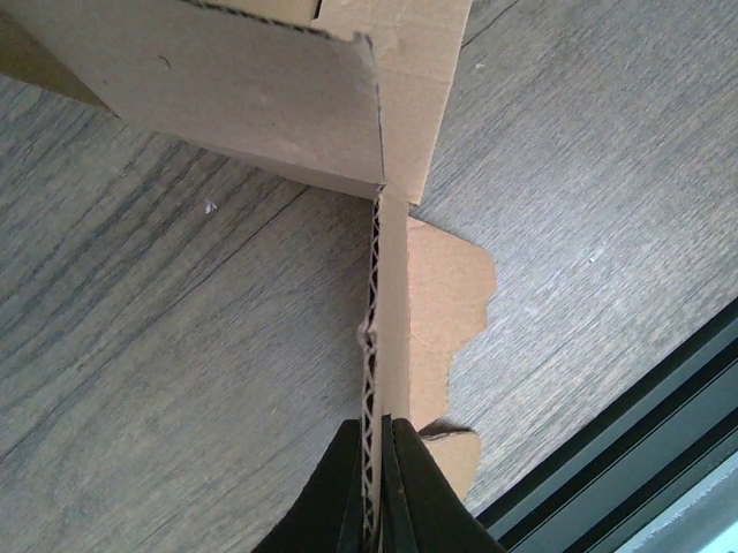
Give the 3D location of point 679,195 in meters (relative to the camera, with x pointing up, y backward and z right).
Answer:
(0.040, -0.210, 0.144)

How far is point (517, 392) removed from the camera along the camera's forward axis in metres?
0.22

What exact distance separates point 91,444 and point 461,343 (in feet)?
0.60

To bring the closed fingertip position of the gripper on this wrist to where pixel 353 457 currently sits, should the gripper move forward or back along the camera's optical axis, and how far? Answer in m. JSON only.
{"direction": "back", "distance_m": 0.022}

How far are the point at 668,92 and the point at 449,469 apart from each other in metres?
0.20

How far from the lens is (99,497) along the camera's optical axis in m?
0.22

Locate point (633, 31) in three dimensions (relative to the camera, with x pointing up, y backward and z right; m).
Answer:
(0.110, -0.197, 0.115)

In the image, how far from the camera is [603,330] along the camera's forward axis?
21.8 cm

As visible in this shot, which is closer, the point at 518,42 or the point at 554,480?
the point at 518,42

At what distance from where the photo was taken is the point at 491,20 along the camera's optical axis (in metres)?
0.19

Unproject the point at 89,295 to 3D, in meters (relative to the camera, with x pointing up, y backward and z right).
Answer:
(-0.007, -0.203, -0.129)

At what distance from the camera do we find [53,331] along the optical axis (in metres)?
0.20

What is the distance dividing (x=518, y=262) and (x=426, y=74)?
94mm

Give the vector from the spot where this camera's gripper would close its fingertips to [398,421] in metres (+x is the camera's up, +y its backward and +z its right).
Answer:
(0.007, 0.007, 0.004)

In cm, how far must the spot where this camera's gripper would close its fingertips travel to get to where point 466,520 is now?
4.1

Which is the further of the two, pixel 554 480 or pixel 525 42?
pixel 554 480

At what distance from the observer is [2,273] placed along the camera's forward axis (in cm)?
20.0

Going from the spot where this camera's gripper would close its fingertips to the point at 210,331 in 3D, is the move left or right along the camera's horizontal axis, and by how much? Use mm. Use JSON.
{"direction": "left", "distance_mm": 76}

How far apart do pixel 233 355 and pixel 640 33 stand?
234mm

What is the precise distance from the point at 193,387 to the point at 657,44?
10.36 inches

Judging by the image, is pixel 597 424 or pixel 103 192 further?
pixel 597 424

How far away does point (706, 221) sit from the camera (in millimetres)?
213

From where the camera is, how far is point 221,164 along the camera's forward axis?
0.20 m

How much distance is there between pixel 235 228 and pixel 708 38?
0.23 metres

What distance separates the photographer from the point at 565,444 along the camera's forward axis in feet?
0.74
